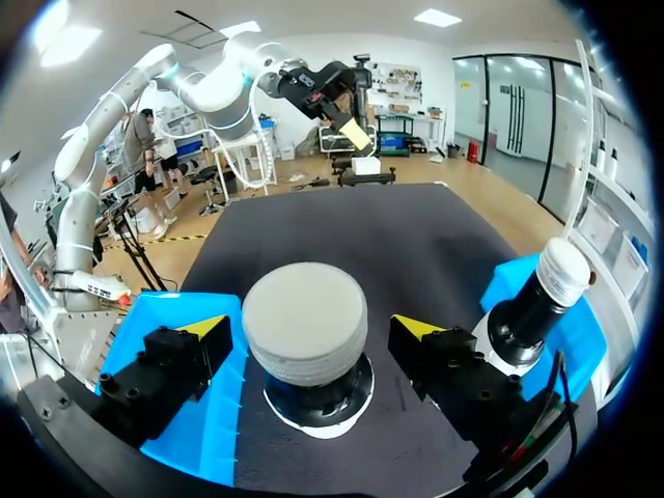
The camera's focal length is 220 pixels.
Operator: Has the spot at (410,102) got more than 8 meters of space between it and the camera? Answer yes or no.
Robot: No.
Operator: The spot at (459,163) — depth, in m? Number only.
Robot: 3.24
Operator: Range to the spot at (499,187), in m? Number only.
Robot: 2.42
Operator: Which is farther from the spot the photo was taken from, the spot at (378,381) or the spot at (436,79)?
Robot: spot at (436,79)
Operator: Is the spot at (197,153) more distant from the camera than 5.7 meters? Answer yes or no.
Robot: No.
Operator: Compute the norm of the vector from the spot at (378,381) to the spot at (410,102). (in m) Number only.
Robot: 4.81
Operator: distance camera the spot at (391,132)
(in m) Number only.
Robot: 3.58
Operator: Checking: how far is the spot at (459,163) from the spot at (436,79), in m? Number only.
Robot: 1.97
